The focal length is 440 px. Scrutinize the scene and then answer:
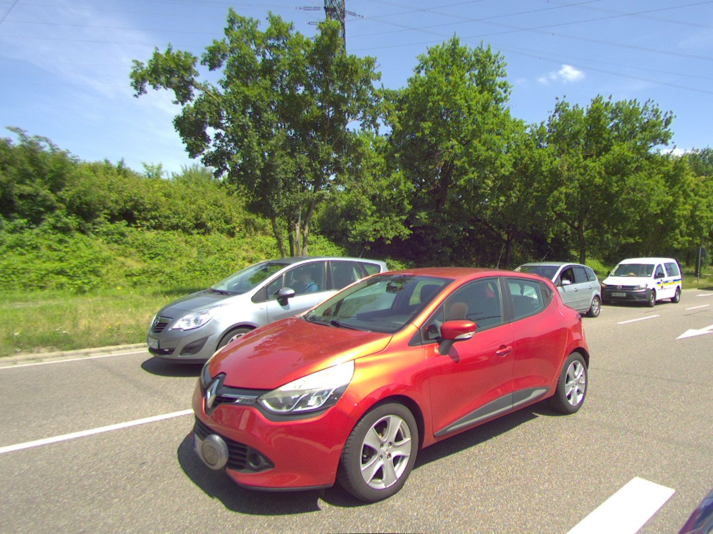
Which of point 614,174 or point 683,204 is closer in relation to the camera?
point 614,174

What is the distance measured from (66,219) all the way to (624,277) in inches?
831

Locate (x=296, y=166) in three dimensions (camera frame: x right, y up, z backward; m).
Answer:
(-1.84, 2.99, -13.69)

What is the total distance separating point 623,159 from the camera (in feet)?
73.3

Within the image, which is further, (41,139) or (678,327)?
(41,139)

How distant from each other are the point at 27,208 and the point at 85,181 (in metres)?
2.14

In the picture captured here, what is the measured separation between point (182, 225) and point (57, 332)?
14.9 meters

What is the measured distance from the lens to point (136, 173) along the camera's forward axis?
78.8 feet

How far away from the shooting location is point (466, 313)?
13.4 feet

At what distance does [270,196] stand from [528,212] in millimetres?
21678

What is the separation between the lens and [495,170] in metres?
25.7

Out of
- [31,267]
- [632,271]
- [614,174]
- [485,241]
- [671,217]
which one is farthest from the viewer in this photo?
[485,241]

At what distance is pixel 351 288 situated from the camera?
4.36 m

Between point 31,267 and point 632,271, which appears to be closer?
point 31,267

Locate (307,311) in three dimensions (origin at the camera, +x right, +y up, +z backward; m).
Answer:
(-0.45, -0.40, -4.14)

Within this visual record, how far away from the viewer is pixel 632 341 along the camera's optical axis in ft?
27.1

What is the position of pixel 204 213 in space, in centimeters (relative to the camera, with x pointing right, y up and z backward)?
(-754, 258, -2243)

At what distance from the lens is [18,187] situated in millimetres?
16518

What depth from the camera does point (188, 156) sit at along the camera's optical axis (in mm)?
11354

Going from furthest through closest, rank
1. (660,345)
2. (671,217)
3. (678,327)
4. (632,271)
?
(671,217)
(632,271)
(678,327)
(660,345)

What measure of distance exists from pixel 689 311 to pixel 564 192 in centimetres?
916

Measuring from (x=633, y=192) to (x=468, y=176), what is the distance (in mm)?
8505

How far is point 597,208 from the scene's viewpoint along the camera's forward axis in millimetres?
25351
